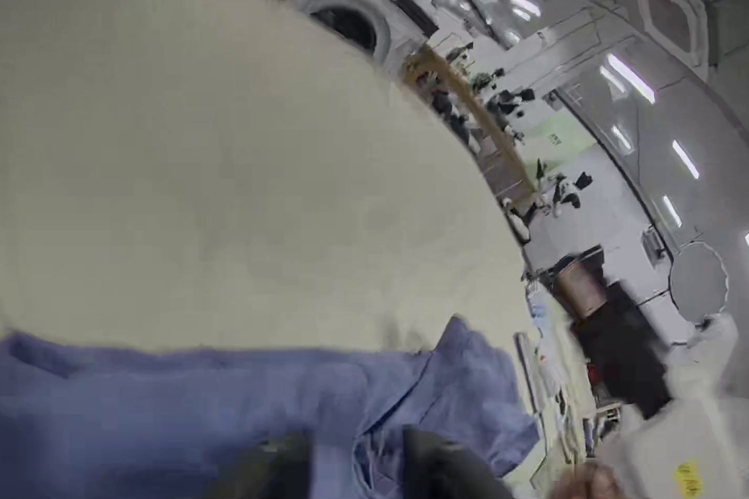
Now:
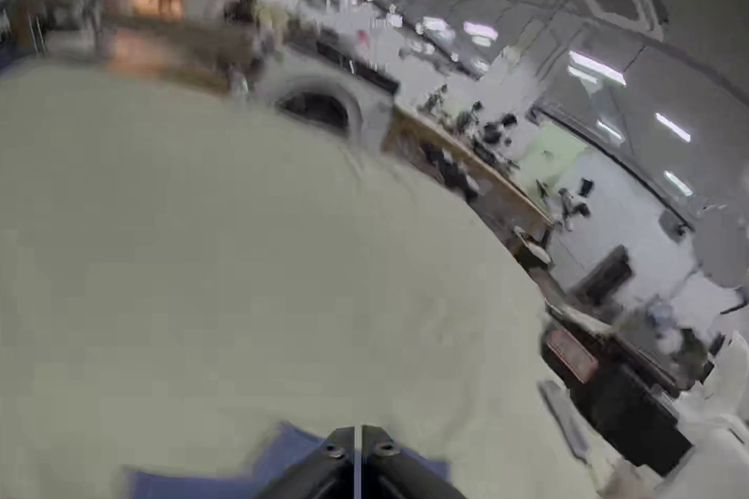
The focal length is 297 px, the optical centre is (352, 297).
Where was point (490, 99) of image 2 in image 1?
[513, 69]
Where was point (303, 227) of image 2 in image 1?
[337, 122]
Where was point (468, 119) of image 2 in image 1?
[486, 81]
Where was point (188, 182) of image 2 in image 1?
[230, 49]
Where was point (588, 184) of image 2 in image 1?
[586, 179]
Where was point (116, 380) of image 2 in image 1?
[133, 217]
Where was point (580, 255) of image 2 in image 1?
[558, 242]
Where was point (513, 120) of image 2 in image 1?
[530, 96]
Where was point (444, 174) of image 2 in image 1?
[451, 124]
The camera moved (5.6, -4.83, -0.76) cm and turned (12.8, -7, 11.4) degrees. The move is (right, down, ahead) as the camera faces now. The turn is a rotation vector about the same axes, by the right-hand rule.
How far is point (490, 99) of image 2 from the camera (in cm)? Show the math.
In image 1: (513, 69)
Lens distortion: too large to triangulate
Depth ~ 498.4 cm
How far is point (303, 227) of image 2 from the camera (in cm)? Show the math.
In image 1: (337, 122)
Lens distortion: too large to triangulate
Depth ~ 40.4 cm
